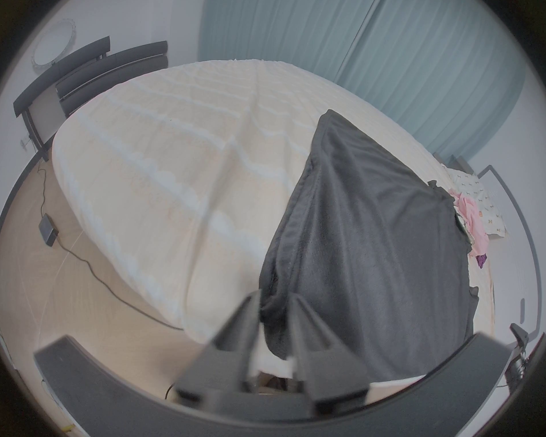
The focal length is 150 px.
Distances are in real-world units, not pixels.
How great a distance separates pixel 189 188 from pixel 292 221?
94mm

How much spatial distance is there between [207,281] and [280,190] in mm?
101

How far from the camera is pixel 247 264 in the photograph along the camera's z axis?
0.104m

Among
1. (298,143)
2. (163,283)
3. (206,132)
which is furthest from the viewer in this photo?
(298,143)

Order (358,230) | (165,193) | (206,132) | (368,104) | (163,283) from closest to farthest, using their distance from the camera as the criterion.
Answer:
(163,283) < (165,193) < (358,230) < (206,132) < (368,104)

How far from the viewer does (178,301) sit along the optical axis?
8.5cm

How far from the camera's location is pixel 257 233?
11.7 centimetres

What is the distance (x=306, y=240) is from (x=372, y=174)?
0.173 m

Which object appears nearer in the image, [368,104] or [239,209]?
[239,209]

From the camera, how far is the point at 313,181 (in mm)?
157

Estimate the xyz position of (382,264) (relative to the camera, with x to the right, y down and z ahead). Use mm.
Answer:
(106, 45, 121)

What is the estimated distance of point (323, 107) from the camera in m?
0.329

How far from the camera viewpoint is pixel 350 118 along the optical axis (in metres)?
0.355

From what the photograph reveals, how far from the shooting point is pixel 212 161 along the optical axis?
140 millimetres

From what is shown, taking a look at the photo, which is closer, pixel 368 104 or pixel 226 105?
pixel 226 105

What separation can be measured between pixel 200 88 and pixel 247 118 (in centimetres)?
17.6

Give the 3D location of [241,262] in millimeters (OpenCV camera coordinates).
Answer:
(-23, 32, 103)

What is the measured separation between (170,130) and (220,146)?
77 millimetres

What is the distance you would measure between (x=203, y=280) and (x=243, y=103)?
282 mm

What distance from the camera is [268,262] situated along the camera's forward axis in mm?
105

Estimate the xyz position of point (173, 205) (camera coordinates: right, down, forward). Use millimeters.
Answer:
(-82, -11, 109)

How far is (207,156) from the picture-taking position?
5.57 inches

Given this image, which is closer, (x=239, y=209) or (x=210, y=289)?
(x=210, y=289)
